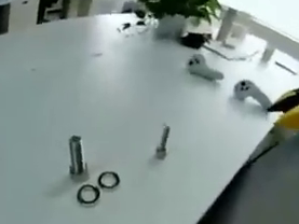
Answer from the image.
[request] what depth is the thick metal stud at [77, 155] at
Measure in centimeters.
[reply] About 31.5cm.
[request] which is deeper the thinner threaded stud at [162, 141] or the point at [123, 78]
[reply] The farther one is the point at [123, 78].
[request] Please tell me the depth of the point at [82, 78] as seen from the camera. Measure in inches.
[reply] Depth: 23.5in.
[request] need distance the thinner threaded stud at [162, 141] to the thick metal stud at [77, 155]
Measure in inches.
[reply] Roughly 5.6in.
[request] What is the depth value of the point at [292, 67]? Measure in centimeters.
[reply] It's 125.0cm away.
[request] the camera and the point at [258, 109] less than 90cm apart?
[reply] yes
